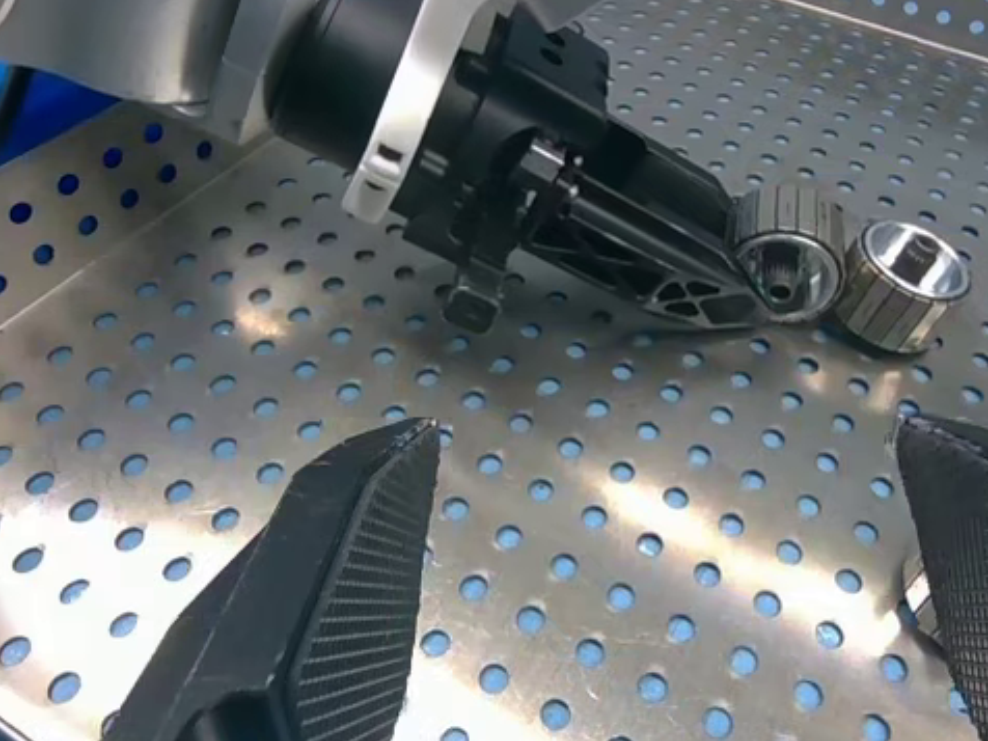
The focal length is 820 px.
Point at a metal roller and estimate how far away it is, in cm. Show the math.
Location: (906, 277)
Opposite edges: (859, 337), (933, 235)
Span in pixels = √((933 − 859)² + (337 − 235)²) = 126 px
True span ≈ 4.0 cm
Depth = focal length × true span ÷ span in pixels = 820 × 4.0 ÷ 126 = 26.0 cm
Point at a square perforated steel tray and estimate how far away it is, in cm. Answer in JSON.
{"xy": [665, 656], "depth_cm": 18.5}
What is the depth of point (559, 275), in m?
0.27
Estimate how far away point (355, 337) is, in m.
0.24
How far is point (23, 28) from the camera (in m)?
0.16
